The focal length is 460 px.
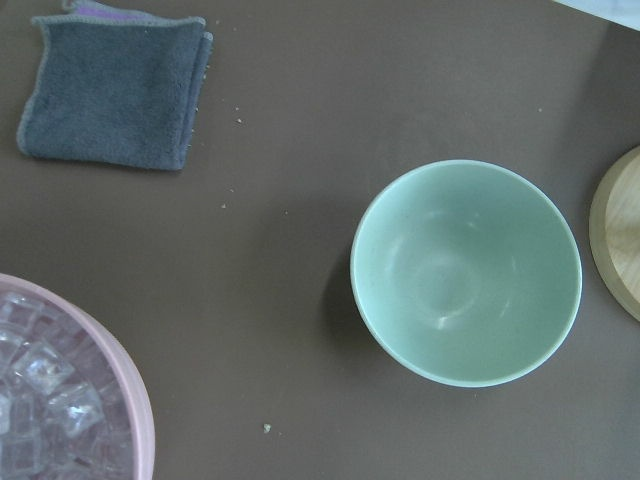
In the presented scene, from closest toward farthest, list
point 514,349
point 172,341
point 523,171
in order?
point 514,349
point 172,341
point 523,171

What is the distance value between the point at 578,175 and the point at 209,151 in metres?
0.274

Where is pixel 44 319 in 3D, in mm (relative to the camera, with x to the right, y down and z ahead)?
(-158, 46, 264)

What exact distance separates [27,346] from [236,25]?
27.3 centimetres

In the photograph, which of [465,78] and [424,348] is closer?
[424,348]

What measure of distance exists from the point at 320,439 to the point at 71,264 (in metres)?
0.214

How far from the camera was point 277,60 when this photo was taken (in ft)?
1.187

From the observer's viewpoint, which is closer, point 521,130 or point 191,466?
point 191,466

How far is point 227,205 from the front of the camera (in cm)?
33.9

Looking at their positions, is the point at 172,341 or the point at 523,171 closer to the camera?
the point at 172,341

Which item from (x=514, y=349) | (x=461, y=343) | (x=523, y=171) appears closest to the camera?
(x=514, y=349)

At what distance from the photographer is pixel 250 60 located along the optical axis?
36.2 cm

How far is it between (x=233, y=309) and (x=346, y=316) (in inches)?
3.11

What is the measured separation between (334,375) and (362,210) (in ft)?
0.386

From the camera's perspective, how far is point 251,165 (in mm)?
345

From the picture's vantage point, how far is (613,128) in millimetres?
346

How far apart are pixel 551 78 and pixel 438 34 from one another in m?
0.093

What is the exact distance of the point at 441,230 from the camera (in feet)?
1.046

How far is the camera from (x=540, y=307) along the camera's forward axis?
28.3 cm

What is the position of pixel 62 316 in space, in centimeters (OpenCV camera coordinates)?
(-14.7, 4.4, 26.3)

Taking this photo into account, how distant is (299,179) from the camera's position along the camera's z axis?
34.2cm

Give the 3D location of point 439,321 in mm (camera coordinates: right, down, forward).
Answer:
(80, 56, 312)

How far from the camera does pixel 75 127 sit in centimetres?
33.9
